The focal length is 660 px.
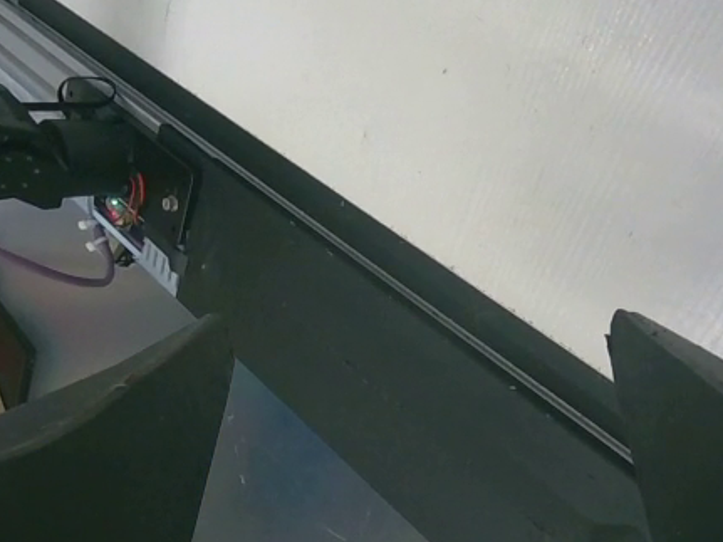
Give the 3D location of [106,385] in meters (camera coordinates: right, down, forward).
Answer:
(-0.039, 0.017, 0.104)

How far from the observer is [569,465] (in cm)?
34.1

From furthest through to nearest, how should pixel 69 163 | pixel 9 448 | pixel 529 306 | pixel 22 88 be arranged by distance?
pixel 22 88 → pixel 69 163 → pixel 529 306 → pixel 9 448

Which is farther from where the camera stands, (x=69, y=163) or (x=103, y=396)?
(x=69, y=163)

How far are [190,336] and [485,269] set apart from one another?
0.830 ft

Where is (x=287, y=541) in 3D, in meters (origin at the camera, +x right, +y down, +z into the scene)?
(-0.055, 0.207, 0.515)

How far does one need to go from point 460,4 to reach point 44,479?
32.2 centimetres

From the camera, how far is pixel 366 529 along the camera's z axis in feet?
1.487

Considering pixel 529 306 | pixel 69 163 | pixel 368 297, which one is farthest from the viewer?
pixel 69 163

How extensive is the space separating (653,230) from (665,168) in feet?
0.096

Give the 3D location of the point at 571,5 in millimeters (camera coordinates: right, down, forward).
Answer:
(101, -127, 301)

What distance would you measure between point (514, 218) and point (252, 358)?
0.814 ft

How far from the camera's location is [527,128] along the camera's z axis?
32.8 cm

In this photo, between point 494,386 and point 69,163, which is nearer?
point 494,386

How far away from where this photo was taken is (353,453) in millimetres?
449

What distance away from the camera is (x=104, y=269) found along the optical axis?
0.637 meters

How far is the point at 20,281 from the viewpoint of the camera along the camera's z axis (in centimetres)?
76.5

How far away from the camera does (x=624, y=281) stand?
0.307m

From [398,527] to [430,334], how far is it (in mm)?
138

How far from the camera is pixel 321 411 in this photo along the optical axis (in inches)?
18.26

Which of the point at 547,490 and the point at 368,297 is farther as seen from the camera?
the point at 368,297

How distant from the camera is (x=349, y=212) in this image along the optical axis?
0.422 m

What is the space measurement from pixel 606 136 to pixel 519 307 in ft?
0.336
